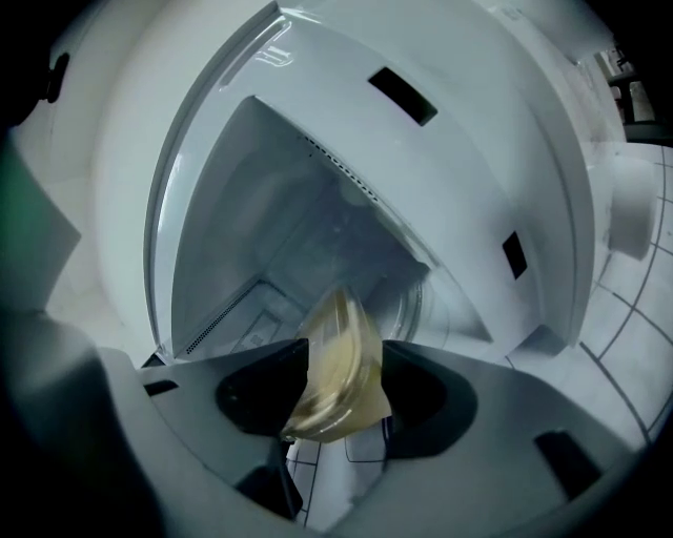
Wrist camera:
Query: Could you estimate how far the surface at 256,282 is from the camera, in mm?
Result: roughly 335 mm
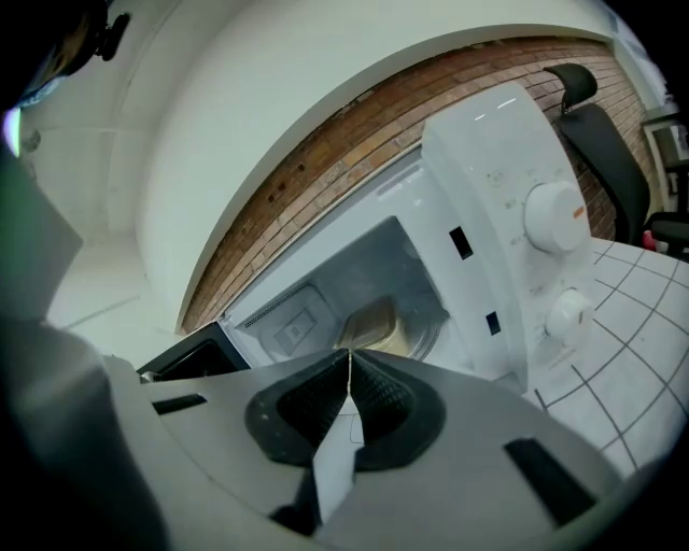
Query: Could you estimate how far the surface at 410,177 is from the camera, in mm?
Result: roughly 100 mm
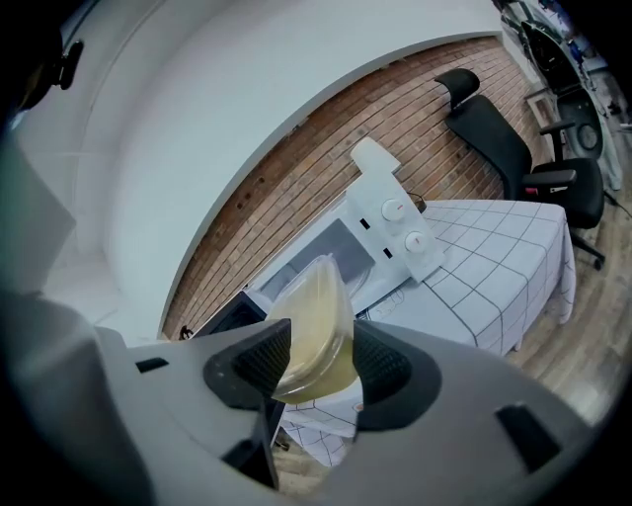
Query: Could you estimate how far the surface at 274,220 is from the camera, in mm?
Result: roughly 768 mm
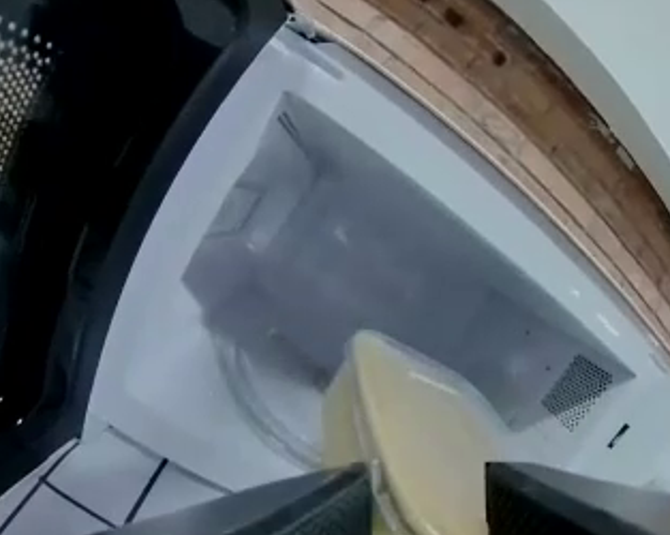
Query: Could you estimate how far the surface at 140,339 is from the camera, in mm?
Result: roughly 162 mm
